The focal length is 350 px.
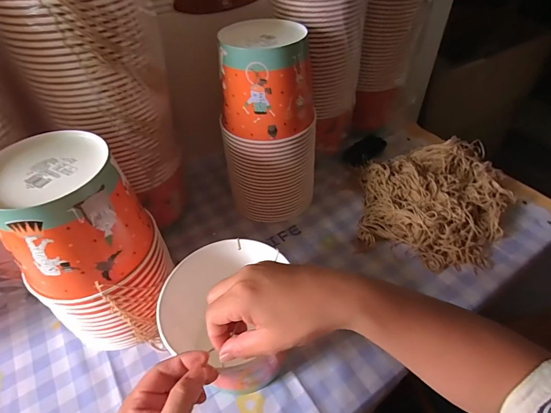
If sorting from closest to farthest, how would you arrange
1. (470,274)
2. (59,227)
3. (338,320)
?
(338,320) < (59,227) < (470,274)

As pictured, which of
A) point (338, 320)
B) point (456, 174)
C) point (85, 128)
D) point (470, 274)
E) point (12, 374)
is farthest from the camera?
point (456, 174)

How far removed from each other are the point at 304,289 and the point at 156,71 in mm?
367

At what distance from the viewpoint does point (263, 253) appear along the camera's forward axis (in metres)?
0.445

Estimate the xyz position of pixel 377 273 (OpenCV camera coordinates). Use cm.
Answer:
(17.0, 11.2, 57.7)

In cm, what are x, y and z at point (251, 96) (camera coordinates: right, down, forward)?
(-3.4, -15.7, 49.1)

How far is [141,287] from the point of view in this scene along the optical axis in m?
0.445

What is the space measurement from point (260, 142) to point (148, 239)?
21.7 centimetres

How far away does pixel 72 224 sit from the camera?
0.347 meters

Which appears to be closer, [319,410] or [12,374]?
[319,410]

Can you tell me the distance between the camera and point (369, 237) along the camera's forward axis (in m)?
0.604

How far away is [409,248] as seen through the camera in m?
0.604

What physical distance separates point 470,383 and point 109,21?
51.1cm

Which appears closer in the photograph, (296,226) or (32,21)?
(32,21)

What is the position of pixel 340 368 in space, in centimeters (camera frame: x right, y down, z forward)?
(8.9, 22.0, 47.1)

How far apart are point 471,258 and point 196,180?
1.814 ft

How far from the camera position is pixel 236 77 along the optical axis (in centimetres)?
49.0

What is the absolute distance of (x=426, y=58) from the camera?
108.2cm

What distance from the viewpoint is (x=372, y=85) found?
28.38 inches

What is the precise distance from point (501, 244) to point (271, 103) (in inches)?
18.62

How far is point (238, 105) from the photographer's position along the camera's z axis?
51.2 centimetres

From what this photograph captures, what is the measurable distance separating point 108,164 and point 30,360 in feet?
1.118

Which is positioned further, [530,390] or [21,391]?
[21,391]
